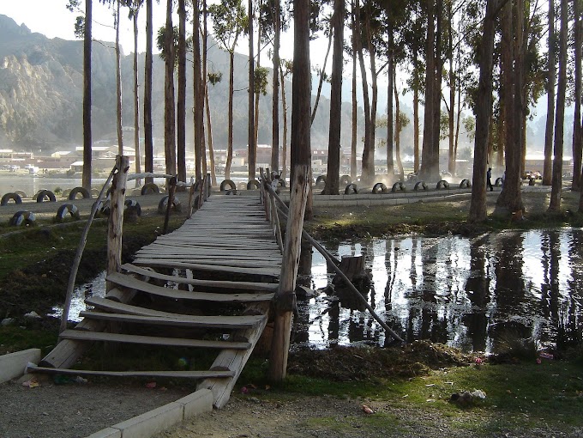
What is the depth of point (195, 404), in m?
4.543
